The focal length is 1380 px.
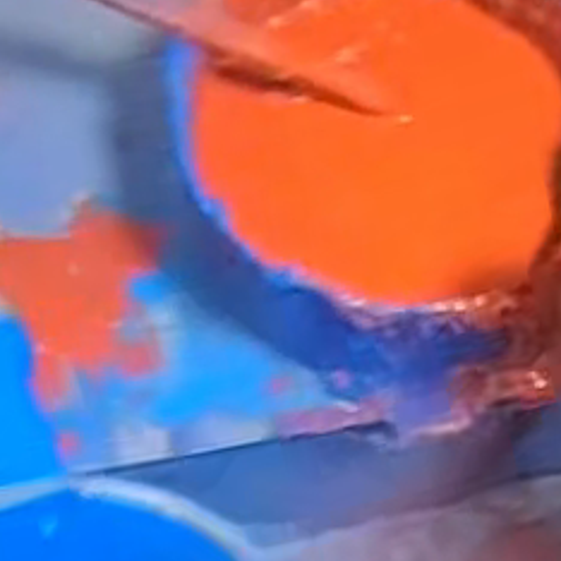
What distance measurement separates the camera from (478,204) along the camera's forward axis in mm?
529

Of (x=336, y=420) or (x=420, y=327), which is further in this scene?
(x=336, y=420)

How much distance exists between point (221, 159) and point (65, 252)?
9.0 cm

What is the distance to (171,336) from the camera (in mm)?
573

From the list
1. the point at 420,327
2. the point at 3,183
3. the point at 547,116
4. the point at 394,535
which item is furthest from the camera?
the point at 394,535

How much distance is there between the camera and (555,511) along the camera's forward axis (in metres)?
0.762

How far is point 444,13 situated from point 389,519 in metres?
0.302

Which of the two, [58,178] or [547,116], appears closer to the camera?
[547,116]

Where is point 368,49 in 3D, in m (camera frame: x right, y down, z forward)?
(0.036, -0.093, 0.566)

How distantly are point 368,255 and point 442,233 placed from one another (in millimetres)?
30

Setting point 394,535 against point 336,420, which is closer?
point 336,420

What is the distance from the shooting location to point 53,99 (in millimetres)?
615

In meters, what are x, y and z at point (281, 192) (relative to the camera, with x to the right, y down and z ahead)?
(0.001, -0.033, 0.535)

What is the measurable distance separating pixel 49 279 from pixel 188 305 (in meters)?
0.059

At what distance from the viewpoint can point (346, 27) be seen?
0.566 m

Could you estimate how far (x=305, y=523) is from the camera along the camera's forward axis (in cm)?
73.8

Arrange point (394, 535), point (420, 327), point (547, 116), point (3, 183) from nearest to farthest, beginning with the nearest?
1. point (420, 327)
2. point (547, 116)
3. point (3, 183)
4. point (394, 535)

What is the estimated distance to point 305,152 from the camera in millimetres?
546

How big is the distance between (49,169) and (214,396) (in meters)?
0.126

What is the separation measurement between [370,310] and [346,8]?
14.7 cm

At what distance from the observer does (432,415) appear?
1.812ft

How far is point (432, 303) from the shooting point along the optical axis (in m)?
0.483

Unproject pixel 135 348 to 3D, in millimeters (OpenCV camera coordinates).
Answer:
(-59, 28, 571)
